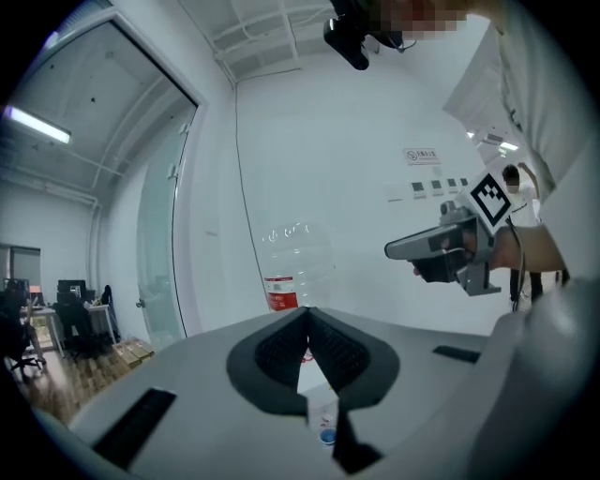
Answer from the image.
> hey which is further back, the bottle at [294, 266] or the point at [399, 157]
point at [399, 157]
> The point at [320, 213] is how far from the bottle at [294, 266]? I need it in cm. Just the number.
38.5
> what depth is the point at [281, 193] at
I need it in cm. Just the number.
73.6
> What is the distance between the point at [423, 214] and the point at [355, 172], measured point to point? I need it in cm. Just the number.
42.1
> Estimate the distance between the camera and the point at [355, 172]. I need it in cm. Just the number.
68.1
> What's the camera depth reading for the point at [302, 146]? I need it in cm. Just the number.
75.0
